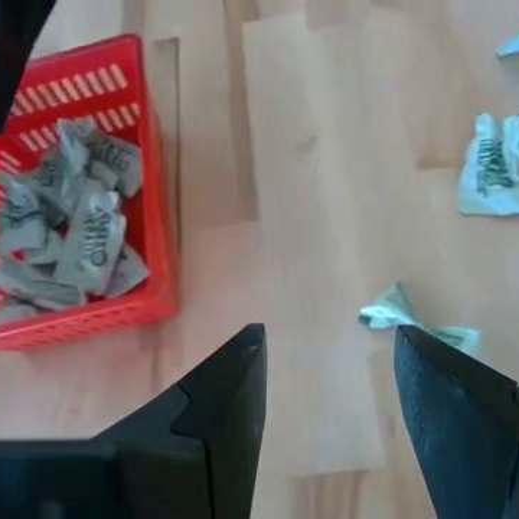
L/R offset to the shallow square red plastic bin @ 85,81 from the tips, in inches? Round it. 5 inches to the left
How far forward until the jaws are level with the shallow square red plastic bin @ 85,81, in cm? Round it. Roughly 18 centimetres
